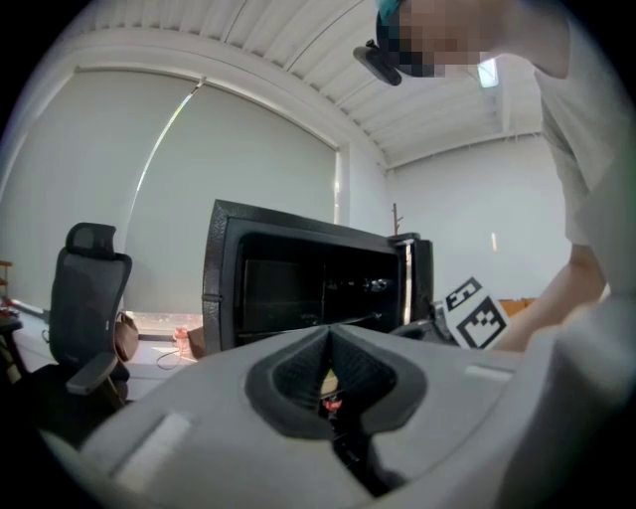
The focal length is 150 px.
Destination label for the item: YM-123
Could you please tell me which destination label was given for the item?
The destination label given for the item is YM-123.

Please report the distance between the lens and pixel x=416, y=162. A rough figure will do. Don't use digits.
Seven feet

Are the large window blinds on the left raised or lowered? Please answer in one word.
Lowered

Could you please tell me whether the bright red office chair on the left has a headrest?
The office chair on the left does have a headrest, but it is black rather than bright red.

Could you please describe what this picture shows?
A wide-angle view from a gripper shows a dark box-like object with a hollow interior, an office chair by large covered windows, and a person in a light short-sleeved top leaning in from the right.

Depth reading at pixel x=329, y=158? A rough figure will do. Don't use digits.
Six feet

